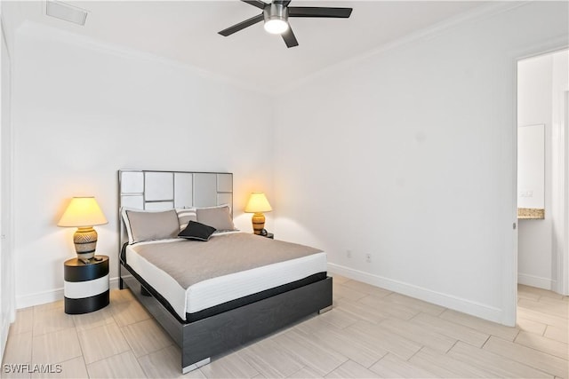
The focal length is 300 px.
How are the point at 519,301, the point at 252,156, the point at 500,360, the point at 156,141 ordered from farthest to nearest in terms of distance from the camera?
the point at 252,156 > the point at 156,141 > the point at 519,301 > the point at 500,360

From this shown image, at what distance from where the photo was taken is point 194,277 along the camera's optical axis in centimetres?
218

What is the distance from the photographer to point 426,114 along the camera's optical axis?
10.6 feet

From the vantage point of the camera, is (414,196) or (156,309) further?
(414,196)

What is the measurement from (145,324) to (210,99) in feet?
10.2

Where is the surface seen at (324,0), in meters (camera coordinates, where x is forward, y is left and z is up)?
(2.68, -0.36, 1.71)

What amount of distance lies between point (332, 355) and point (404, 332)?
29.9 inches

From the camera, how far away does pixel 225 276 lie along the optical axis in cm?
225

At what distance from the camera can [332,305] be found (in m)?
3.12

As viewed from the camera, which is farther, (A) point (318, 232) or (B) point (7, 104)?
(A) point (318, 232)

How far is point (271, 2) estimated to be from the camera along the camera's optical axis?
7.86ft

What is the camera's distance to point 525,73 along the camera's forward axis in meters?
3.74

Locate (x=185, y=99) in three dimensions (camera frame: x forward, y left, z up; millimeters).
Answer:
(4168, 1389, 1258)

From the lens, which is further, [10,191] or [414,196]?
[414,196]

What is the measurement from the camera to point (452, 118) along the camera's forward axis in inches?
119

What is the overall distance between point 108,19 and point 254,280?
2924 mm

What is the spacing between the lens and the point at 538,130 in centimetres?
362

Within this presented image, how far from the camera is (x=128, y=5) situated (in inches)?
108

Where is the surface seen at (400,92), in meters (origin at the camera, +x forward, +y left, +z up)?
(3.45, -1.34, 1.12)

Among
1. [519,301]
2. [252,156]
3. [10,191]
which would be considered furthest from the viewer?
[252,156]

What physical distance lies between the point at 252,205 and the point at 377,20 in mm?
2891

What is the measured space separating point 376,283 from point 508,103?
2.36 metres

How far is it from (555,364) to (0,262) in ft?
12.9
